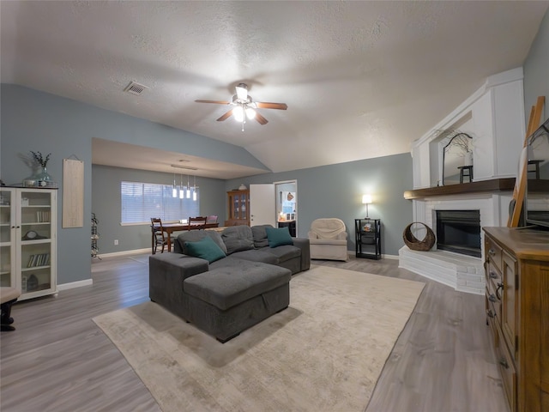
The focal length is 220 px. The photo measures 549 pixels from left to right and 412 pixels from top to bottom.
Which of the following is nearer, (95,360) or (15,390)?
(15,390)

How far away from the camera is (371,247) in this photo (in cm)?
513

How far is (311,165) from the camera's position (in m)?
5.96

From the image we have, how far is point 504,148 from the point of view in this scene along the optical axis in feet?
8.54

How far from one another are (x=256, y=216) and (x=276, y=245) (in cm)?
303

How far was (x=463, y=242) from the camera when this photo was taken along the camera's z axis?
3561mm

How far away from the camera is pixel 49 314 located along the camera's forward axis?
236 centimetres

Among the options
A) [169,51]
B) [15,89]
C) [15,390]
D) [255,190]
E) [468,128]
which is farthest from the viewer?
[255,190]

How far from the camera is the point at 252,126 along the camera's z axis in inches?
170

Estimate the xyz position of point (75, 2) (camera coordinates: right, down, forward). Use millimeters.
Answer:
(-1536, -1569, 1680)

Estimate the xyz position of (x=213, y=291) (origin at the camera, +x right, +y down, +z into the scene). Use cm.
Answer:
(-52, 72, 185)

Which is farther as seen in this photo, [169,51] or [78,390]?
[169,51]

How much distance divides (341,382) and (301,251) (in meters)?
2.44

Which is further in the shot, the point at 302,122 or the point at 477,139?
the point at 302,122

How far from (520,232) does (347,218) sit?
3935mm

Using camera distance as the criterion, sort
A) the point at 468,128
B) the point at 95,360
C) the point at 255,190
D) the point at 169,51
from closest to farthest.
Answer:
the point at 95,360 < the point at 169,51 < the point at 468,128 < the point at 255,190

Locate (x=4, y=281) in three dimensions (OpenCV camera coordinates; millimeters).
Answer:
(-3201, 901, 2588)

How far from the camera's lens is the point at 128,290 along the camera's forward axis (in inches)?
121

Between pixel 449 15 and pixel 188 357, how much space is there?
348 centimetres

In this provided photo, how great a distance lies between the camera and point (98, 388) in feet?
4.52

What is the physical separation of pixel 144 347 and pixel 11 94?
3515 mm

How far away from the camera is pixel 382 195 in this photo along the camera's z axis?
4.93 metres

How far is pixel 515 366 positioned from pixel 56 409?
237 cm
